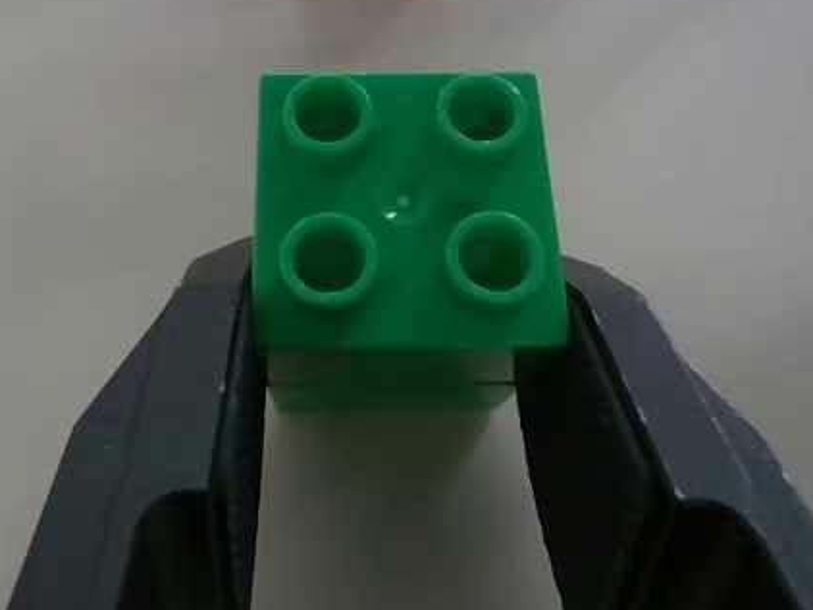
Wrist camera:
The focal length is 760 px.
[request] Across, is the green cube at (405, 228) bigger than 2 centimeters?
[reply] yes
